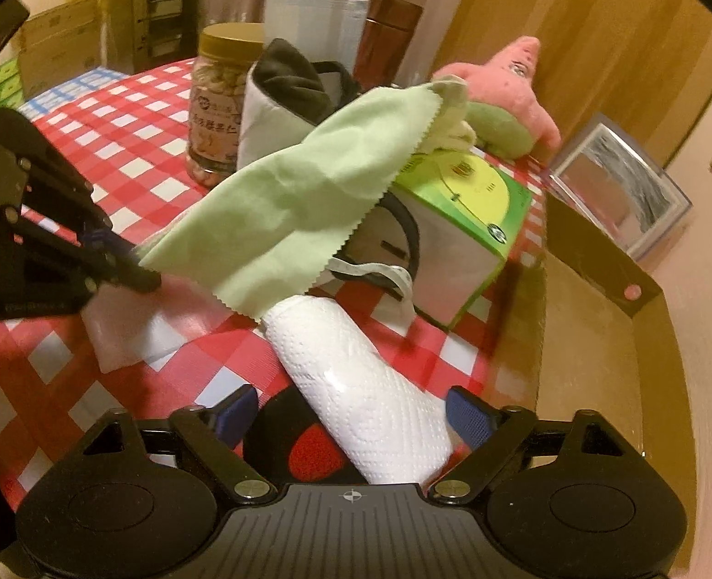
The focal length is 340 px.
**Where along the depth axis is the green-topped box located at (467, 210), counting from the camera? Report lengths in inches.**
7.6 inches

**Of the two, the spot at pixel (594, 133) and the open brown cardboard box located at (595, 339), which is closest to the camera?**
the open brown cardboard box located at (595, 339)

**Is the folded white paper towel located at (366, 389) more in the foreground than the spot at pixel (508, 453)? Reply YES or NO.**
NO

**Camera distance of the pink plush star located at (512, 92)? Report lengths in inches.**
16.9 inches

